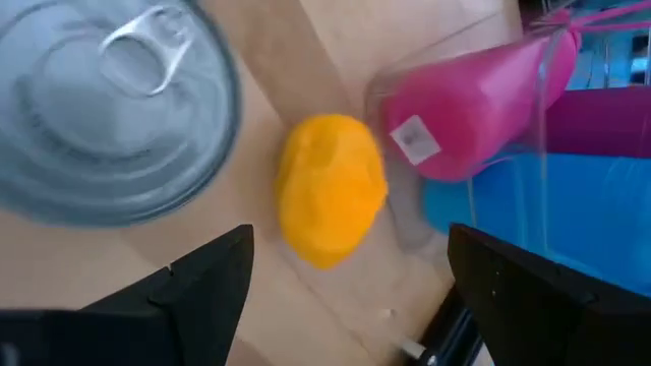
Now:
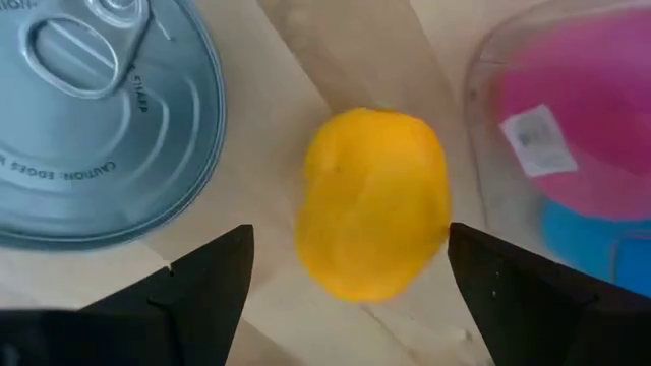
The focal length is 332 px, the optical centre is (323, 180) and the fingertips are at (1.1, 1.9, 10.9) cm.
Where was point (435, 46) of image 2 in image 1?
[345, 82]
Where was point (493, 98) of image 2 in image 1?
[383, 116]
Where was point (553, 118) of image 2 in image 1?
[422, 122]
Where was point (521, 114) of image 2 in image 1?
[402, 123]
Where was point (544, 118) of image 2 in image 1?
[417, 123]
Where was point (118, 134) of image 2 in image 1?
[161, 127]
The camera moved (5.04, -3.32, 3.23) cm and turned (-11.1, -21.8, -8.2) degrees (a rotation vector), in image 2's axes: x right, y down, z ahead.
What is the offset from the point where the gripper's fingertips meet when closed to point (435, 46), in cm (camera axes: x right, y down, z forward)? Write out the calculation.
Match in image 1: (345, 82)
Lens distortion: small
With the camera's turn undone = (345, 82) rotated by (11.1, 21.8, 8.2) degrees = (513, 4)
Shift in x = 513 − 435 = 78 px
Pixels from centre = 513 − 323 = 190 px
Depth = (focal length × move right − pixels from centre × move ahead) / shift = (332 × 5.04 − 190 × 3.23) / 78 = (1673.28 − 613.7) / 78 = 1059.58 / 78 = 13.6 cm
Right of the camera ≈ 4.7 cm
Down from the camera ≈ -5.6 cm
Offset = (right, down, depth) − fingertips = (4.7, -5.6, 13.6) − (1.1, 1.9, 10.9) = (3.6, -7.5, 2.7) cm
Between the fingers? no
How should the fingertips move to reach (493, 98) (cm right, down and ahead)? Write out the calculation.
Match in image 1: (383, 116)
Lens distortion: small
With the camera's turn undone = (383, 116) rotated by (11.1, 21.8, 8.2) degrees = (557, 50)
Shift in x = 557 − 493 = 64 px
Pixels from centre = 557 − 323 = 234 px
Depth = (focal length × move right − pixels from centre × move ahead) / shift = (332 × 5.04 − 234 × 3.23) / 64 = (1673.28 − 755.82) / 64 = 917.46 / 64 = 14.3 cm
Right of the camera = (x − centre x) × depth / focal length = (493 − 323) × 14.3 / 332 = 7.3 cm
Down from the camera = (y − centre y) × depth / focal length = (98 − 180) × 14.3 / 332 = -3.5 cm
Offset = (right, down, depth) − fingertips = (7.3, -3.5, 14.3) − (1.1, 1.9, 10.9) = (6.2, -5.4, 3.4) cm
Between the fingers? no
